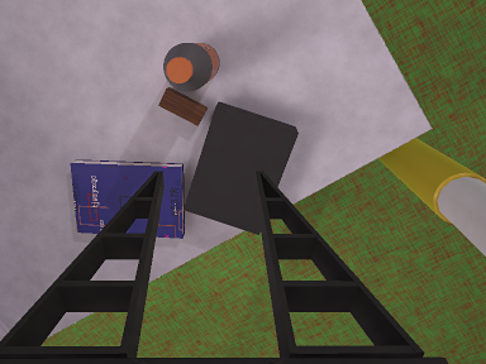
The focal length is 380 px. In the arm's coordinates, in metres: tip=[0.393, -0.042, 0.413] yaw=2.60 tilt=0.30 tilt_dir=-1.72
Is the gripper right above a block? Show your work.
Block: at (183, 106)
Where the gripper would land: (242, 82)
Error right in the picture ~ -0.095 m
Error up in the picture ~ -0.038 m
Picture right, in the arm's axes = (cos(yaw), sin(yaw)) = (cos(2.60), sin(2.60)) = (-0.857, 0.516)
Picture up, in the arm's axes = (-sin(yaw), cos(yaw)) = (-0.516, -0.857)
Move = error right * picture right + error up * picture up = -0.095 * (-0.857, 0.516) + (-0.038) * (-0.516, -0.857) = (0.101, -0.016) m
New position = tip + move = (0.393, -0.042) + (0.101, -0.016) = (0.494, -0.058) m
Length of the move = sqrt(0.101**2 + (-0.016)**2) = 0.102 m
Lined up (within 0.02 m)? 0.102 >= 0.02, so no
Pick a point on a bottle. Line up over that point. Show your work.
Bottle: at (190, 66)
Where the gripper would land: (242, 82)
Error right in the picture ~ -0.055 m
Error up in the picture ~ 0.036 m
Picture right, in the arm's axes = (cos(yaw), sin(yaw)) = (cos(2.60), sin(2.60)) = (-0.857, 0.516)
Picture up, in the arm's axes = (-sin(yaw), cos(yaw)) = (-0.516, -0.857)
Move = error right * picture right + error up * picture up = -0.055 * (-0.857, 0.516) + 0.036 * (-0.516, -0.857) = (0.029, -0.059) m
New position = tip + move = (0.393, -0.042) + (0.029, -0.059) = (0.422, -0.101) m
Length of the move = sqrt(0.029**2 + (-0.059)**2) = 0.066 m
Lined up to begin with (within 0.02 m)? 0.066 >= 0.02, so no
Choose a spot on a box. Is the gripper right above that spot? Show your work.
Box: at (237, 163)
Where the gripper would land: (242, 82)
Error right in the picture ~ -0.003 m
Error up in the picture ~ -0.122 m
Picture right, in the arm's axes = (cos(yaw), sin(yaw)) = (cos(2.60), sin(2.60)) = (-0.857, 0.516)
Picture up, in the arm's axes = (-sin(yaw), cos(yaw)) = (-0.516, -0.857)
Move = error right * picture right + error up * picture up = -0.003 * (-0.857, 0.516) + (-0.122) * (-0.516, -0.857) = (0.066, 0.103) m
New position = tip + move = (0.393, -0.042) + (0.066, 0.103) = (0.459, 0.061) m
Length of the move = sqrt(0.066**2 + 0.103**2) = 0.122 m
Lined up (within 0.02 m)? 0.122 >= 0.02, so no
